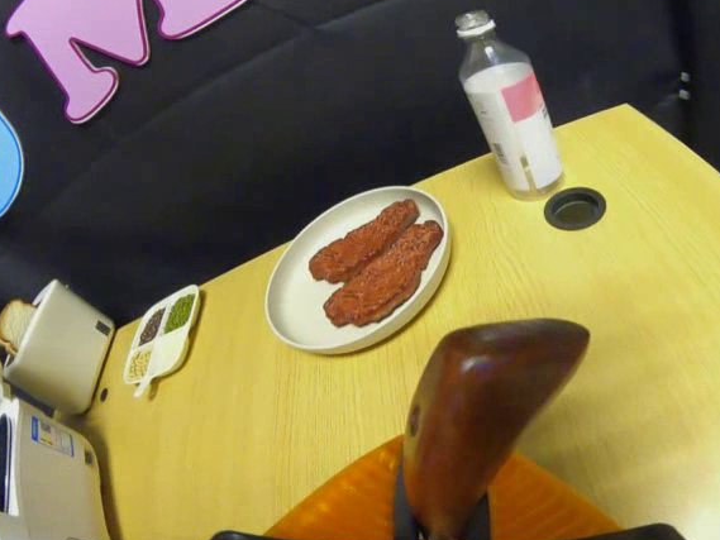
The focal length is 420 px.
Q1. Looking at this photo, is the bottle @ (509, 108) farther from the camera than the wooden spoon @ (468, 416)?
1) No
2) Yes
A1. 2

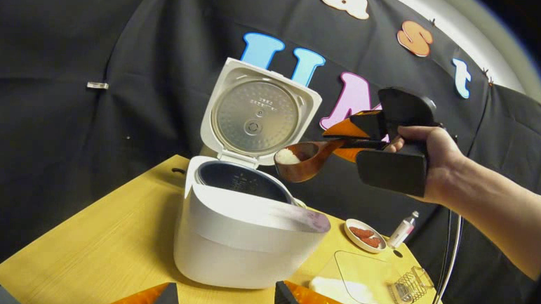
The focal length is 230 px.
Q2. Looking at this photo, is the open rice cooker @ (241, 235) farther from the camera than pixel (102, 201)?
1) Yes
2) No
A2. 2

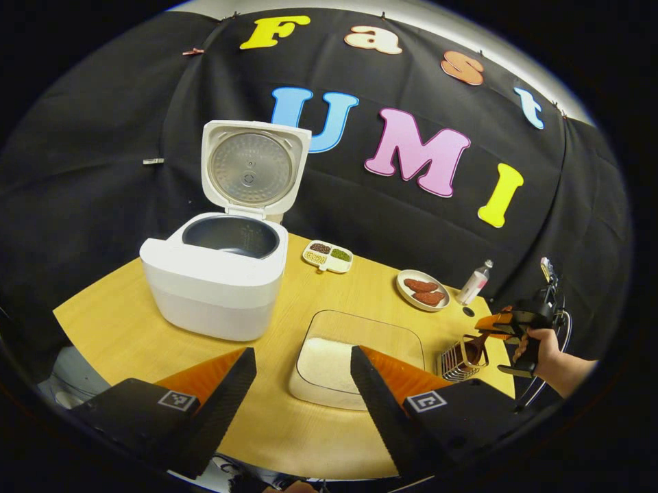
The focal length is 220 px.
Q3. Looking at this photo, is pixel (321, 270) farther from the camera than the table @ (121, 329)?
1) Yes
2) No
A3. 1

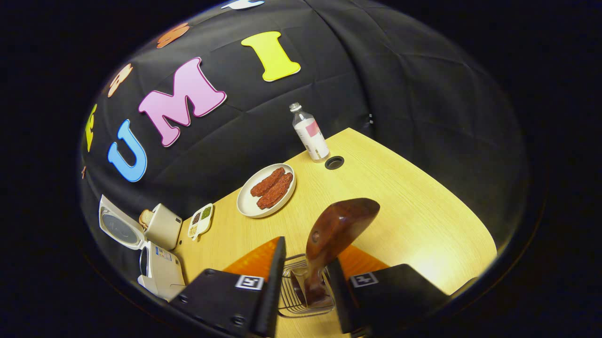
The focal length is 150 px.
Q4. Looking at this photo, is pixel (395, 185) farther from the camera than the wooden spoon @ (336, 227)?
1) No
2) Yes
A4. 2

